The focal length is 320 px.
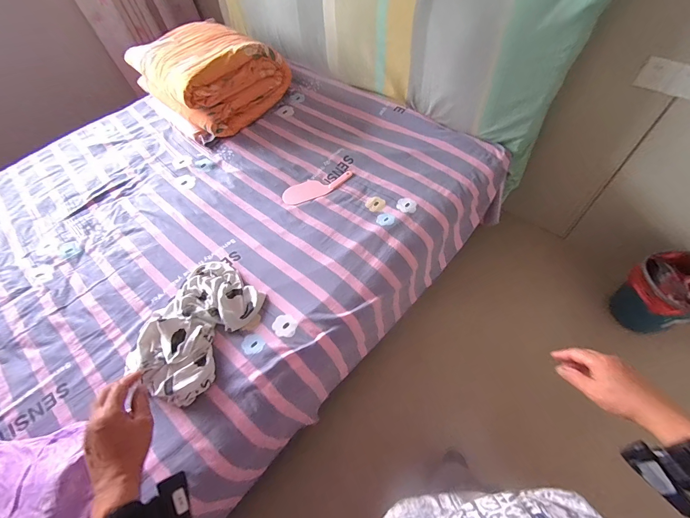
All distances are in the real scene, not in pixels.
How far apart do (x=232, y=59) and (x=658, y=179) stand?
1.671 m

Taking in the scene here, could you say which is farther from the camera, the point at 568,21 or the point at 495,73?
the point at 495,73

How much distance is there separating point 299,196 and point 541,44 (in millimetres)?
876

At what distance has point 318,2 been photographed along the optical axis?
4.301 feet

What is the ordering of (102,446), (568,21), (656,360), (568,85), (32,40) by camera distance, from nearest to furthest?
(102,446) → (568,21) → (568,85) → (656,360) → (32,40)

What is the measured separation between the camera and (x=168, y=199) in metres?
1.215

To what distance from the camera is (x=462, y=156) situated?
1210 millimetres

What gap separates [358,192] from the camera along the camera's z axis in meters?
1.180

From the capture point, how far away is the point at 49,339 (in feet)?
3.091

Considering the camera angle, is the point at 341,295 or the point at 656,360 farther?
the point at 656,360

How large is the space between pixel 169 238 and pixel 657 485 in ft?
4.190

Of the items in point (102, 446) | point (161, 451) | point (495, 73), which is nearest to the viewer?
point (102, 446)

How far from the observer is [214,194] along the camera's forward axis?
3.989 ft

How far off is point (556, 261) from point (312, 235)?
133.0 cm

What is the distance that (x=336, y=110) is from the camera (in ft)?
4.618

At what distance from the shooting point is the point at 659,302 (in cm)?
109.3

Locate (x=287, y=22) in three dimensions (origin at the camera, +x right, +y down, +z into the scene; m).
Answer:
(-0.255, -1.046, 1.421)

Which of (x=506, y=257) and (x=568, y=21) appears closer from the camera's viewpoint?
(x=568, y=21)

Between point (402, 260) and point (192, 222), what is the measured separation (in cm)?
75.9

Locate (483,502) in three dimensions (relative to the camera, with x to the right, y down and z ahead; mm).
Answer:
(137, 242, 319)

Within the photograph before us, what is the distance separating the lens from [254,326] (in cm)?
93.7

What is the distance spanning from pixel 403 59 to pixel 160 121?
3.572ft

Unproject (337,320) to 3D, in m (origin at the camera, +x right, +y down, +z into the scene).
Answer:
(-0.020, 0.176, 0.923)
